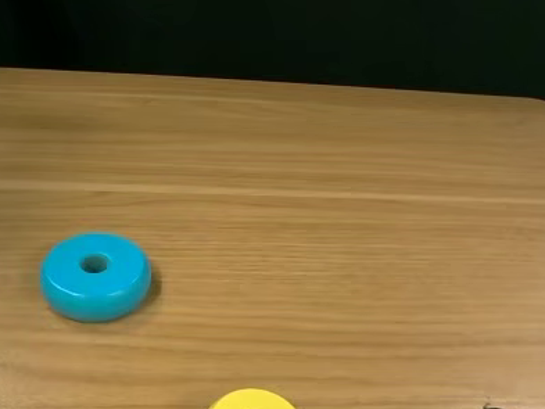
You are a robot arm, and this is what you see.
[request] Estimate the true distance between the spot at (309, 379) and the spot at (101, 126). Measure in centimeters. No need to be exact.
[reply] 31 cm.
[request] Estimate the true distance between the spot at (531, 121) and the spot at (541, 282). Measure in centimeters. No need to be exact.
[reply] 29 cm.
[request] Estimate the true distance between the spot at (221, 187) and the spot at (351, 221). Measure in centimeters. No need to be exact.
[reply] 10 cm.
